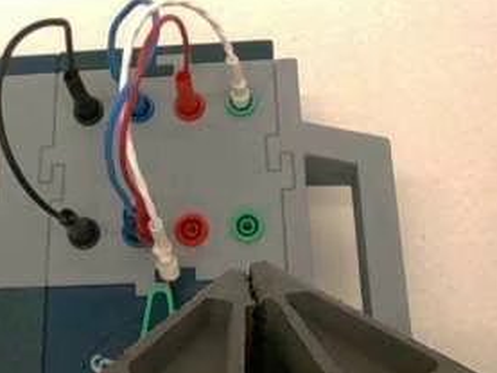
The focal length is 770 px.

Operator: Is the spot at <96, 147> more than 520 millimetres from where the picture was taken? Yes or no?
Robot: No
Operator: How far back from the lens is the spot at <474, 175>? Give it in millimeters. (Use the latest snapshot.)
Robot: About 412 millimetres
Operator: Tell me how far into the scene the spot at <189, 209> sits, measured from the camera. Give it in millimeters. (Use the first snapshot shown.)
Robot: About 319 millimetres
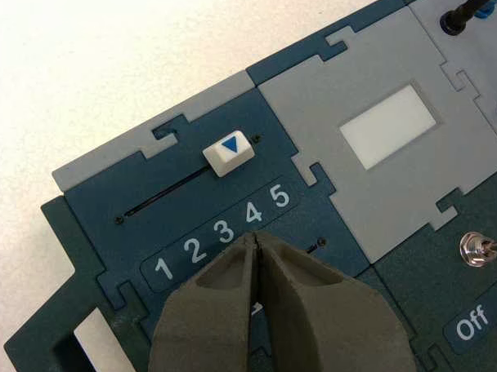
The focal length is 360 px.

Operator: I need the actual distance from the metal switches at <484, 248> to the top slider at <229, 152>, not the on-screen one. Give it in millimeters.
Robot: About 129 millimetres
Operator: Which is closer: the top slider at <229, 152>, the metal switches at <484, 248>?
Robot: The top slider
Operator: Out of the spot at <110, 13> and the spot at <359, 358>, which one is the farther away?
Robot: The spot at <110, 13>
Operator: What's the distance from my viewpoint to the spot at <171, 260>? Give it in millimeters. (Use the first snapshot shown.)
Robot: About 287 millimetres
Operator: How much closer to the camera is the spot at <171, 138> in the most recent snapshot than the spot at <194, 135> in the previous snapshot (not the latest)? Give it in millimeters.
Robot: 174 millimetres
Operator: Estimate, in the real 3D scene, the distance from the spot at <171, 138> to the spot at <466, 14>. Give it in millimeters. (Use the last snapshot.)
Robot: About 162 millimetres
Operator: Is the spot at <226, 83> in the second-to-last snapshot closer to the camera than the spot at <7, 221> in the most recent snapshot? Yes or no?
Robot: No
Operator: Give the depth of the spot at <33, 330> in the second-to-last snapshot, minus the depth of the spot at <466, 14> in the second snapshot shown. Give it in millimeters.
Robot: 121 millimetres
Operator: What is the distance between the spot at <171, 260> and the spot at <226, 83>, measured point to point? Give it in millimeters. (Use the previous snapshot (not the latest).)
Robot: About 91 millimetres
